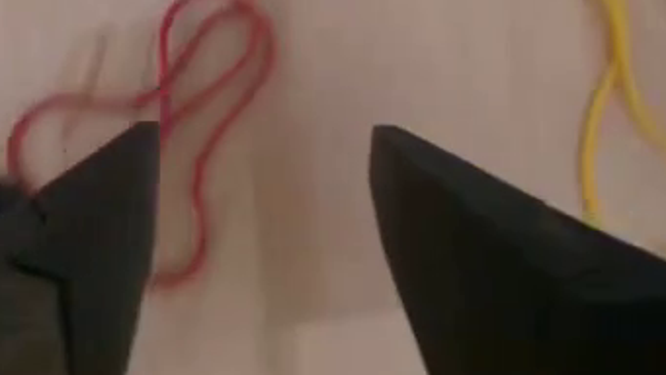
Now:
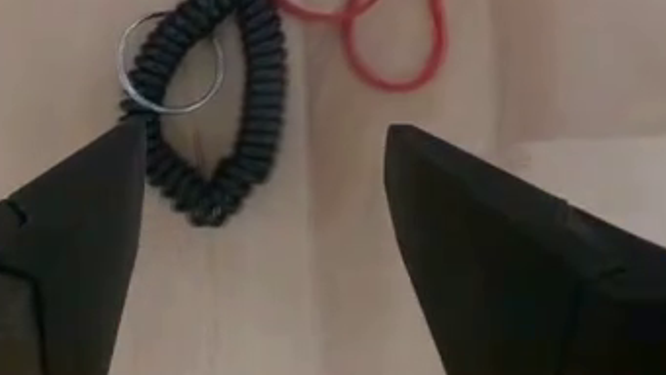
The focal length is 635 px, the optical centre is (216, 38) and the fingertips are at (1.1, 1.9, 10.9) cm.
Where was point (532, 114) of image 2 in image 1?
[298, 298]
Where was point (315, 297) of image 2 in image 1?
out of view
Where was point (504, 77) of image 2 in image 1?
[269, 262]
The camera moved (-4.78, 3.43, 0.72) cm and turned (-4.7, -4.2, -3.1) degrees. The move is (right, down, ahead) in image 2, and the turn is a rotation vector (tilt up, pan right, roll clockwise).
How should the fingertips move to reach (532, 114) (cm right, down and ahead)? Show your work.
In image 1: (298, 298)
Lens distortion: small
Corrected for the turn = (298, 298) rotated by (4.7, 4.2, 3.1) degrees = (330, 247)
Disparity in x = 330 - 532 = -202 px
Pixels from centre = 330 - 216 = 114 px
Depth = (focal length * move right - pixels from centre * move ahead) / disparity = (635 * (-4.78) - 114 * 0.72) / (-202) = (-3035.3 - 82.08) / (-202) = -3117.38 / (-202) = 15.4 cm
Right of the camera = (x - centre x) * depth / focal length = (532 - 216) * 15.4 / 635 = 7.7 cm
Down from the camera = (y - centre y) * depth / focal length = (114 - 38) * 15.4 / 635 = 1.8 cm
Offset = (right, down, depth) - fingertips = (7.7, 1.8, 15.4) - (1.1, 1.9, 10.9) = (6.6, -0.1, 4.5) cm
Between the fingers? no
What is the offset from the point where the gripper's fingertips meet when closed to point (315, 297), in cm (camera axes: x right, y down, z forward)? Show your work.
In image 1: out of view, so can't triangulate
Estimated depth ≈ 15.1 cm
Right of the camera = (x - centre x) * depth / focal length = (315 - 216) * 15.1 / 635 = 2.4 cm
Down from the camera = (y - centre y) * depth / focal length = (297 - 38) * 15.1 / 635 = 6.2 cm
Offset = (right, down, depth) - fingertips = (2.4, 6.2, 15.1) - (1.1, 1.9, 10.9) = (1.3, 4.3, 4.2) cm
Between the fingers? no
